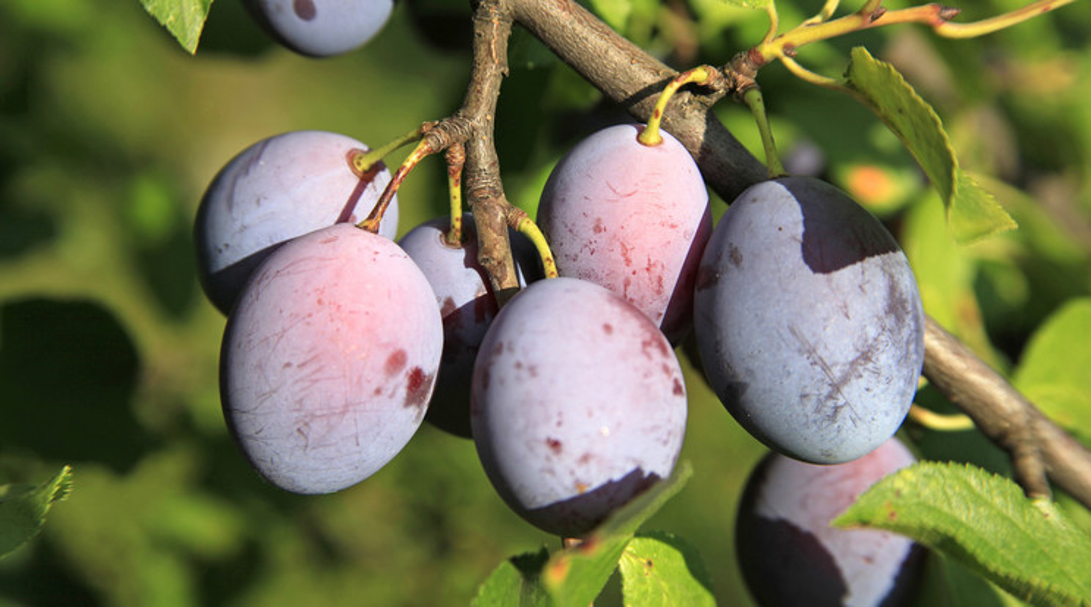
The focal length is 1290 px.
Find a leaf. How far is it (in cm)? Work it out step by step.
Location: (927, 147)
Endpoints: (854, 49), (992, 233)
Size in the image = sqrt((992 - 854)^2 + (233 - 49)^2) = 230 px
Physical size ≈ 3.4 cm
Distance from the camera = focal length * physical size / size in the image = 1290 * 3.4 / 230 = 19.1 cm
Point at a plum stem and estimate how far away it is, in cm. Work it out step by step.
Location: (455, 191)
Endpoints: (453, 245), (456, 144)
Size in the image = sqrt((456 - 453)^2 + (245 - 144)^2) = 101 px
Physical size ≈ 1.7 cm
Distance from the camera = focal length * physical size / size in the image = 1290 * 1.7 / 101 = 21.7 cm
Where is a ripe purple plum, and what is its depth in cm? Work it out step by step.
Location: (808, 321)
Endpoints: (770, 181), (846, 459)
Size in the image = sqrt((846 - 770)^2 + (459 - 181)^2) = 288 px
Physical size ≈ 4.7 cm
Distance from the camera = focal length * physical size / size in the image = 1290 * 4.7 / 288 = 21.1 cm
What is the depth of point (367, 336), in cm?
20.5
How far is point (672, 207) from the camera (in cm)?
21.7
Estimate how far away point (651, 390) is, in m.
0.198
